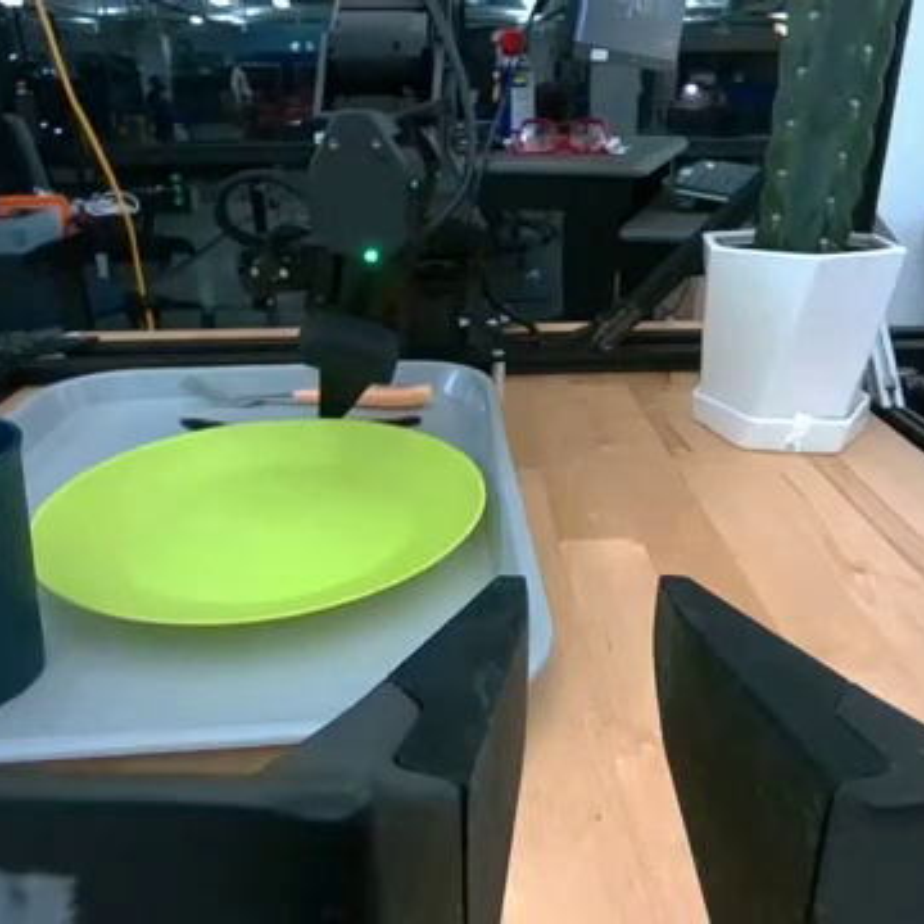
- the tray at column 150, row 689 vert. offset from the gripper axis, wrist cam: down by 15.1 centimetres
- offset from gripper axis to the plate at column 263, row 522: left by 15.5 centimetres, down by 13.6 centimetres
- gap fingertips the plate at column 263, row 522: 40.1 centimetres
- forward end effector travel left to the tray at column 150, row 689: 20.1 centimetres
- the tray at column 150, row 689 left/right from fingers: left by 16.4 centimetres
